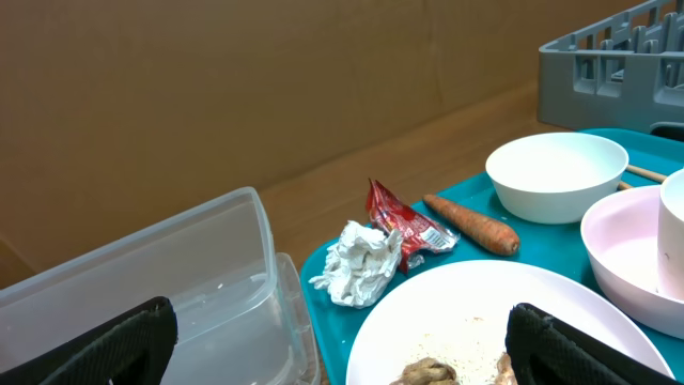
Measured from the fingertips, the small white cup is 22.1 centimetres away.
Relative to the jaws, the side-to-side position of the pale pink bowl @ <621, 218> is 22.0 centimetres right.
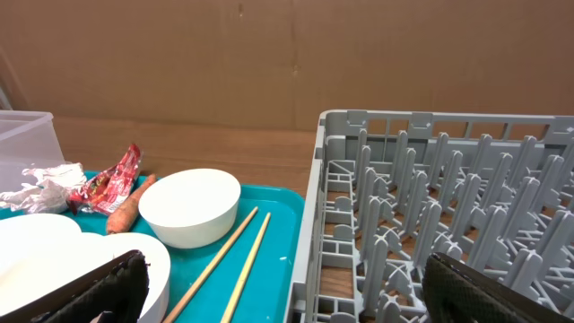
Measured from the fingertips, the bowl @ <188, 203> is 31.8 centimetres away.
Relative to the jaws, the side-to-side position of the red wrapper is 26.2 centimetres left.
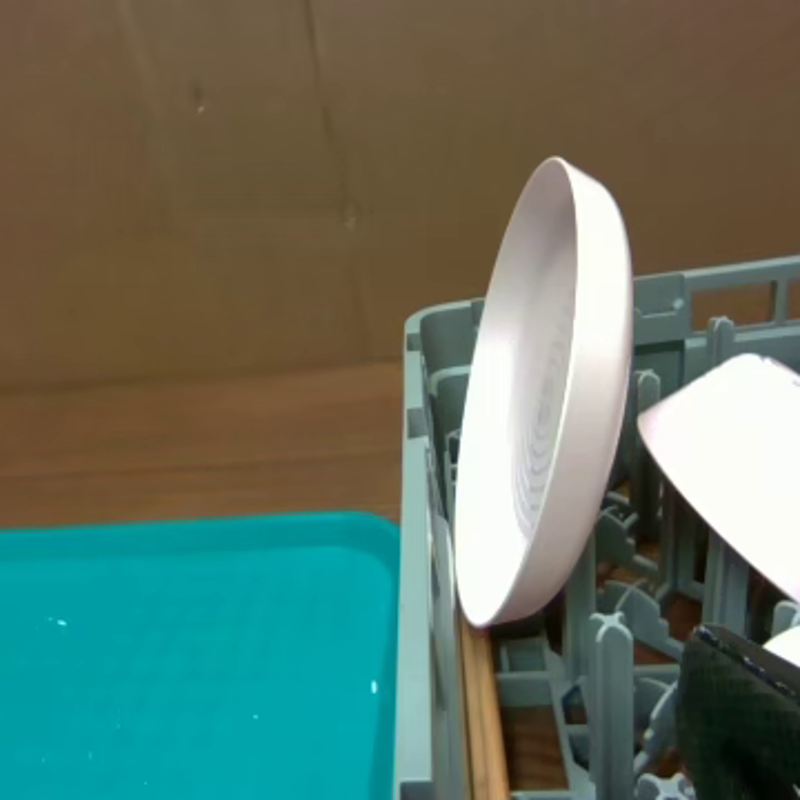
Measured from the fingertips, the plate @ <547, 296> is 27.6 centimetres away.
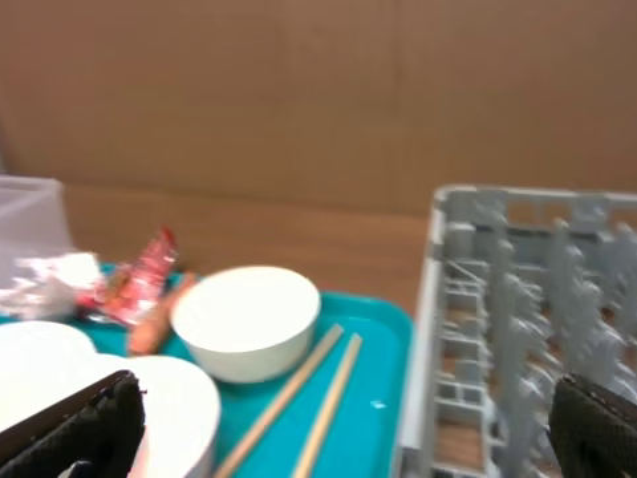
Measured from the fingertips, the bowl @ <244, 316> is 29.7 centimetres away.
